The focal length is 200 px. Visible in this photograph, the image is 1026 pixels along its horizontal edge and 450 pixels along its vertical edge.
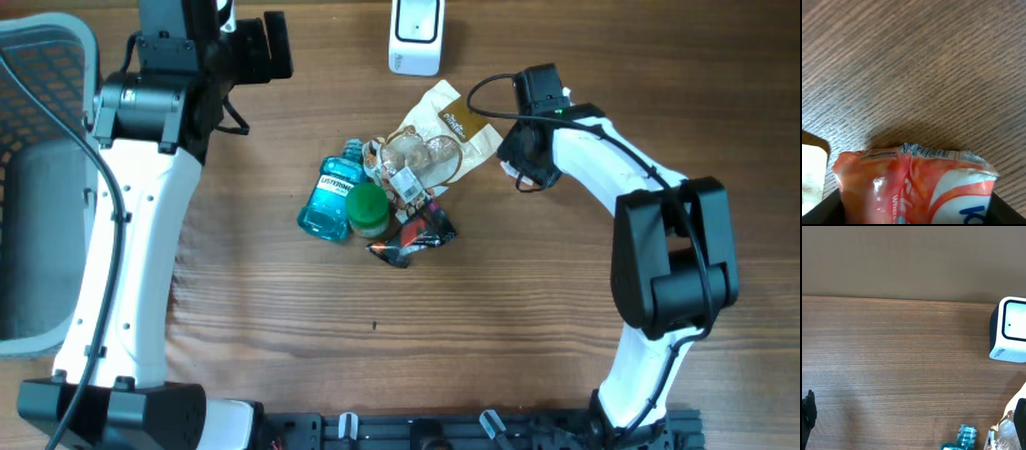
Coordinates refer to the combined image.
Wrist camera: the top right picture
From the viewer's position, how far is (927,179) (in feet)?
0.233

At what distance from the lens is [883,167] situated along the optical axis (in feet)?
0.234

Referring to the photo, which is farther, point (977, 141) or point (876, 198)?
point (977, 141)

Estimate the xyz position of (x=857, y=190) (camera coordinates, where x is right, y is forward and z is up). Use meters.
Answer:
(-0.020, 0.070, -0.027)

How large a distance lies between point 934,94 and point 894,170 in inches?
1.67

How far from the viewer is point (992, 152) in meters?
0.098

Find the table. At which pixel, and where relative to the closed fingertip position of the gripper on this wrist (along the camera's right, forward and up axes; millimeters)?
(997, 62), offset (38, -3, 57)

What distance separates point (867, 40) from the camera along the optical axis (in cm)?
9.8

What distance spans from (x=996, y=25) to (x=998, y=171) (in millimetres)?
69

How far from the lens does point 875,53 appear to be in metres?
0.099

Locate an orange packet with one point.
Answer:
(913, 177)

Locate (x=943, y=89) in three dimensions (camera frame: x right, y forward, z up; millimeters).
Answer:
(14, 97, 11)

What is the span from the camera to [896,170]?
7.2 centimetres

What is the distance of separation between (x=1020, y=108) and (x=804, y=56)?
11.0 cm

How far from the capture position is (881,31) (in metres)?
0.097

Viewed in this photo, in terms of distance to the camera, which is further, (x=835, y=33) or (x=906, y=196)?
(x=835, y=33)

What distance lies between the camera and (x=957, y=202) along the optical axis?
0.224 feet

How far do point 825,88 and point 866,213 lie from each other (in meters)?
0.066
